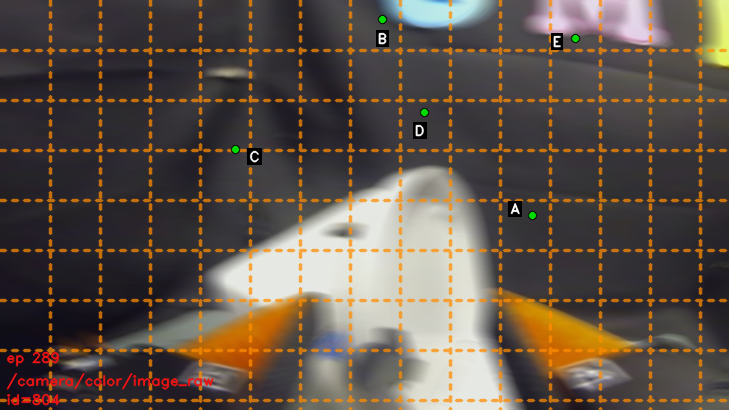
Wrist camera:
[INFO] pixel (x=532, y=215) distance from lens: 0.789 m
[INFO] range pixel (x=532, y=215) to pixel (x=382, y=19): 0.729 m
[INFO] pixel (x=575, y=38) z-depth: 0.570 m
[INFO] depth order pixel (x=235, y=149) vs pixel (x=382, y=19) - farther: pixel (x=235, y=149)
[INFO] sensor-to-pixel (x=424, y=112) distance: 0.813 m
